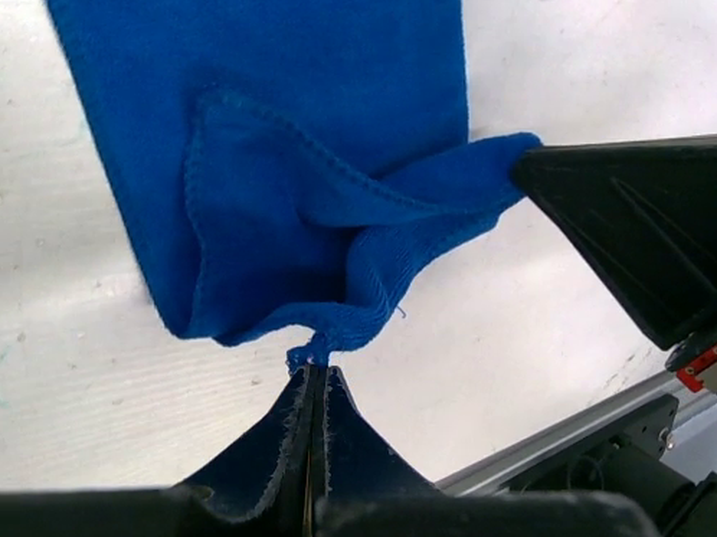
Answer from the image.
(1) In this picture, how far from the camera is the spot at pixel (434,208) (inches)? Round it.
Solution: 8 inches
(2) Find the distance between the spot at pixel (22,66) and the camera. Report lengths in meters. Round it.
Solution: 0.16 meters
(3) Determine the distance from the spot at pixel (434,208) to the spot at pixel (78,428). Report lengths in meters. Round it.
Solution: 0.16 meters
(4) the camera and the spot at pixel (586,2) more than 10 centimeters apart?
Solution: yes
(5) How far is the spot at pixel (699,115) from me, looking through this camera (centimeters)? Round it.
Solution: 37 centimeters
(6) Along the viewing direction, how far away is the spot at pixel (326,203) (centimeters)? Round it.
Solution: 20 centimeters
